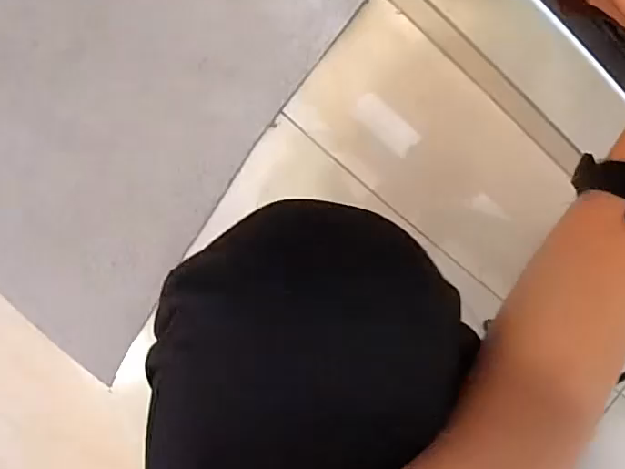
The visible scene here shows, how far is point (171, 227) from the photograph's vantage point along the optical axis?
1.773 feet

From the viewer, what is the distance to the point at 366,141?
53.1 cm

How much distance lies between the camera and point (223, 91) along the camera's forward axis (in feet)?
1.725

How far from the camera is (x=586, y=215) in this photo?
0.825 ft

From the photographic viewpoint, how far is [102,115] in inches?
21.24

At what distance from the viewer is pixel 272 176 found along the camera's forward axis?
0.535 m

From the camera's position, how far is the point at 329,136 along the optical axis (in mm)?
529

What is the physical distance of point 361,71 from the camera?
523 mm
